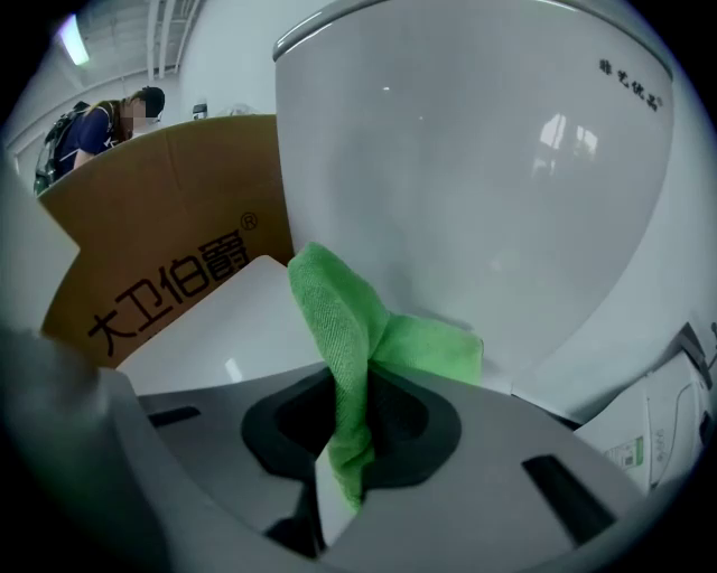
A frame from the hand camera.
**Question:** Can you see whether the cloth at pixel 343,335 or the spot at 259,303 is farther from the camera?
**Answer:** The spot at 259,303.

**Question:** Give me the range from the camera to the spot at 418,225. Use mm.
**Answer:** About 120 mm.

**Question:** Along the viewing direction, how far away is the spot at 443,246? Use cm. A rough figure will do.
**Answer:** About 12 cm.

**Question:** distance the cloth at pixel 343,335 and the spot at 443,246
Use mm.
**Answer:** About 94 mm.

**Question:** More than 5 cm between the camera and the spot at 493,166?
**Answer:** Yes.

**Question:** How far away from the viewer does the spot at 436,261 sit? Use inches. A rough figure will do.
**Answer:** About 5 in.

